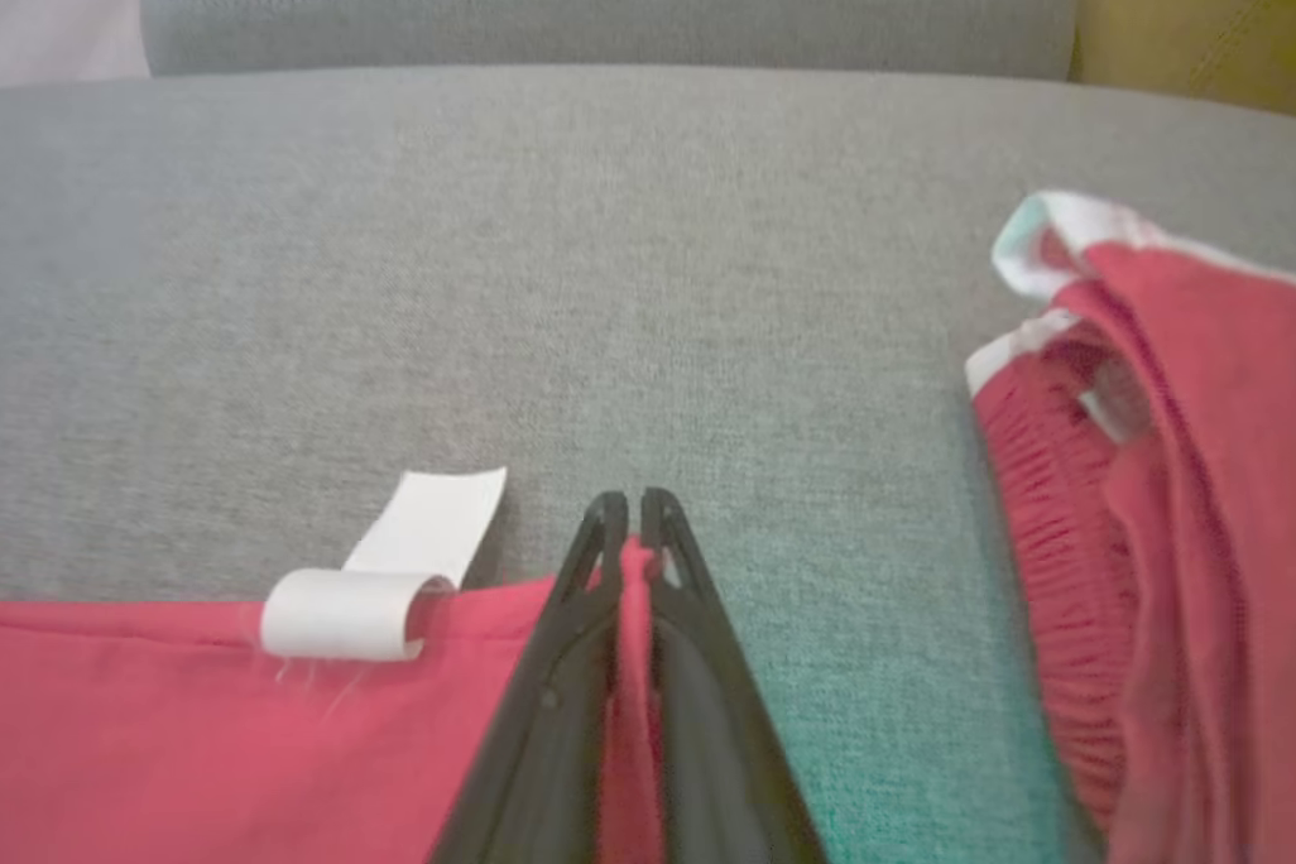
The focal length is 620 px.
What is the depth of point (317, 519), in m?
0.135
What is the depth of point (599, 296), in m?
0.164
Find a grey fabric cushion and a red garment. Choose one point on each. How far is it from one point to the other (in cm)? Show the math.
Grey fabric cushion: pixel (245, 13), depth ≈ 32.2 cm
Red garment: pixel (1205, 401), depth ≈ 8.4 cm
Offset across the image ≈ 36.6 cm
Depth offset = 32.2 - 8.4 = 23.8 cm
Total distance = √(offset across the image² + depth offset²) = √(36.6² + 23.8²) = 43.7 cm
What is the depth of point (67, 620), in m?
0.122
